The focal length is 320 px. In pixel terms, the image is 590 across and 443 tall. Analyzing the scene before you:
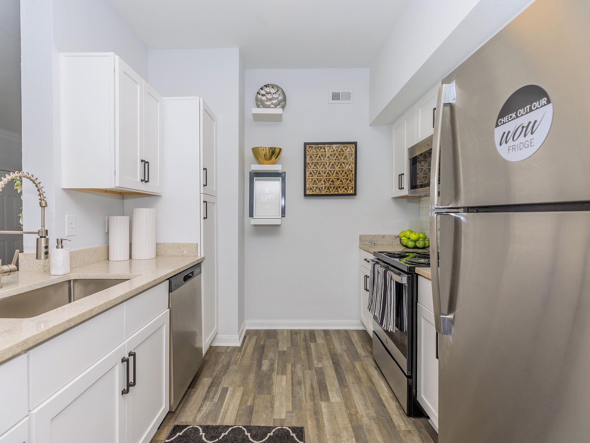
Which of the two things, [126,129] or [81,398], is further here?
[126,129]

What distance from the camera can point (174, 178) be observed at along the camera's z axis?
255cm

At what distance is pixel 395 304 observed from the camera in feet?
6.99

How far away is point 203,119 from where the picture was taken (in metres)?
2.58

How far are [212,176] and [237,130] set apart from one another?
1.70 ft

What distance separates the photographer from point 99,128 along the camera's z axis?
6.12 ft

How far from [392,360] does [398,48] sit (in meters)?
2.36

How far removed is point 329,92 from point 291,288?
2.21 metres

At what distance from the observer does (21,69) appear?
68.7 inches

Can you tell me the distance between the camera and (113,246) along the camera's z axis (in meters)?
2.31

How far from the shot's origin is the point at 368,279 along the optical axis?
9.69 ft

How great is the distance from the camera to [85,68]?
186 centimetres

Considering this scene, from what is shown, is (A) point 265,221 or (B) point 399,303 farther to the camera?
(A) point 265,221

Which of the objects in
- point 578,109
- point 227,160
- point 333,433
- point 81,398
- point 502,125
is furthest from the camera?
point 227,160

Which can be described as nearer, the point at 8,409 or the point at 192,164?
the point at 8,409

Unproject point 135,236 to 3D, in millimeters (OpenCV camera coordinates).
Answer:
(-1202, 114, 2392)

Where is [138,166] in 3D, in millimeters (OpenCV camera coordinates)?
(-1066, -373, 2159)

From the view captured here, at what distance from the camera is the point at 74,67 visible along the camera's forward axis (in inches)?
73.1

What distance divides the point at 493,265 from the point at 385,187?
277cm

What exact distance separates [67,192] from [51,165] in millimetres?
184

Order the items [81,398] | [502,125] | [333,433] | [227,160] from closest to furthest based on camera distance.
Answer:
[502,125] < [81,398] < [333,433] < [227,160]

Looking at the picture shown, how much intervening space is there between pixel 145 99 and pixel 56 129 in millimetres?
606

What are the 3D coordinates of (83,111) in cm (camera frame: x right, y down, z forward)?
(-125, -65, 187)
